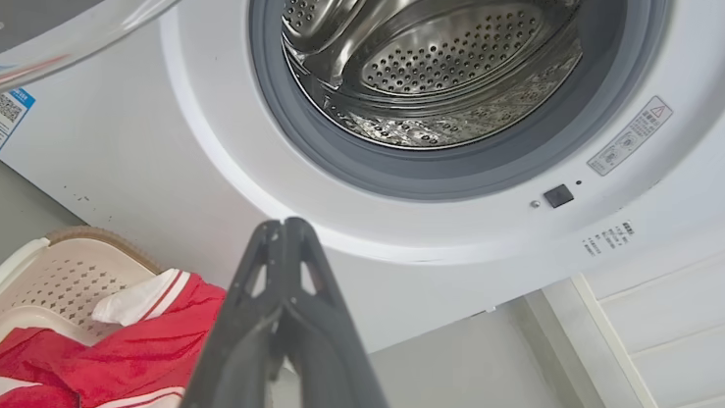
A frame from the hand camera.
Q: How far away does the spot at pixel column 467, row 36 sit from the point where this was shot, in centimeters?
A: 79.8cm
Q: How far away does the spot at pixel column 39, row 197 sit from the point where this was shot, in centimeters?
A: 56.2cm
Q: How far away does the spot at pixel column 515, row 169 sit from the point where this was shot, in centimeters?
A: 51.1cm
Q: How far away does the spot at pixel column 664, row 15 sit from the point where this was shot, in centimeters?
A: 41.2cm
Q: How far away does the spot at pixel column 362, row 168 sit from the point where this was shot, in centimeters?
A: 51.9cm
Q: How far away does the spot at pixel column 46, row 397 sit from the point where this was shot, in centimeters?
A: 40.0cm
